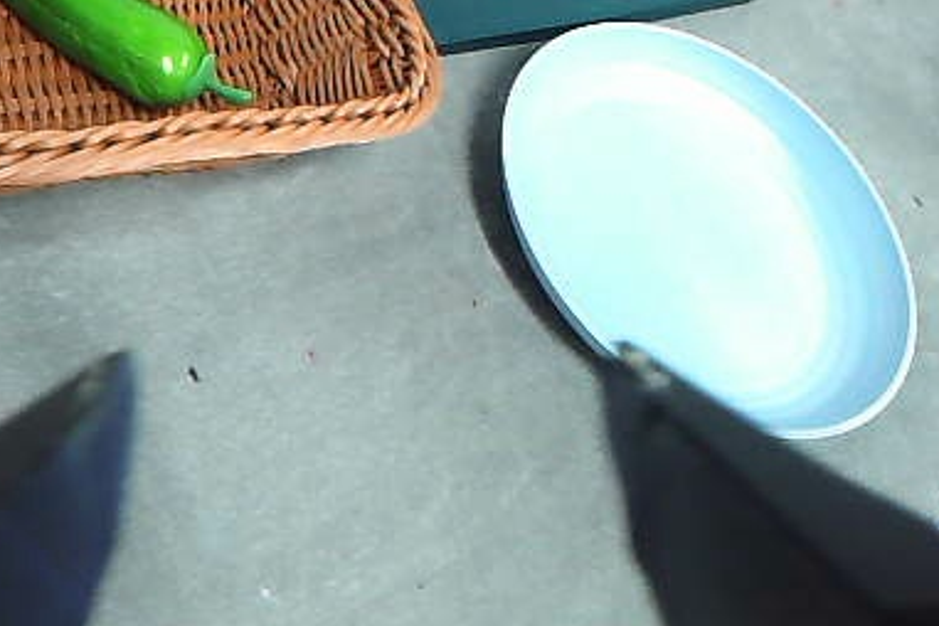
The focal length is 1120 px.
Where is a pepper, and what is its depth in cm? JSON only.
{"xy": [117, 33], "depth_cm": 37.3}
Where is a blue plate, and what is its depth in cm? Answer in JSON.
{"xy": [696, 218], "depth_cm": 48.8}
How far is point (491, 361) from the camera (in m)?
0.407
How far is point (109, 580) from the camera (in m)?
0.318
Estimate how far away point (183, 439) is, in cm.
34.8
